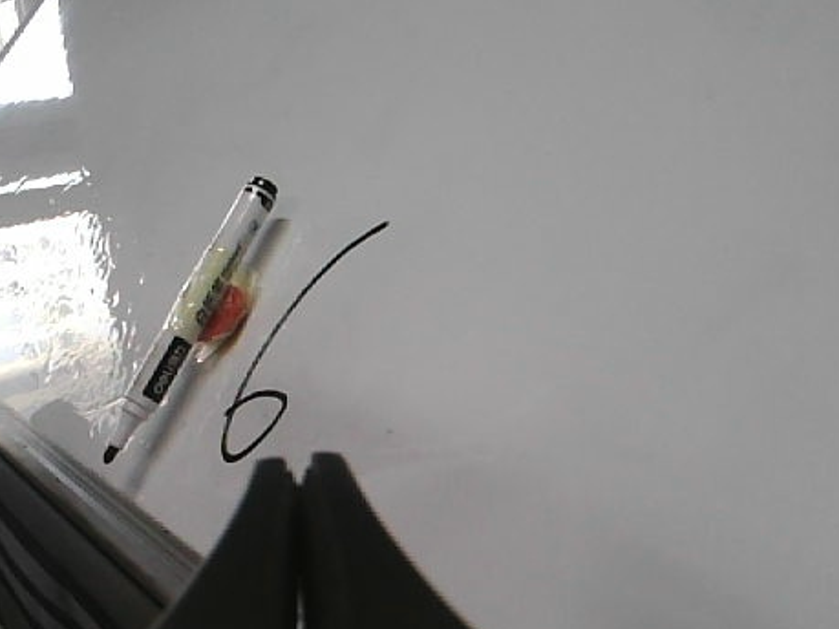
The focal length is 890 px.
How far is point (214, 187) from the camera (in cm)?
47.2
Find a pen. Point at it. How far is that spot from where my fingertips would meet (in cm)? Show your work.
Where the fingertips would meet: at (304, 525), depth ~ 11.7 cm
Pen: at (201, 293), depth ~ 37.4 cm
Forward = object depth - fingertip depth = 37.4 - 11.7 = 25.7 cm
Right of the fingertips ~ -4.2 cm
Down from the fingertips ~ -2.7 cm
Total distance = sqrt(forward**2 + right**2 + down**2) = sqrt(25.7**2 + (-4.2)**2 + (-2.7)**2) = 26.2 cm
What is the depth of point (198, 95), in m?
0.551
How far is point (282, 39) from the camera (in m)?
0.513
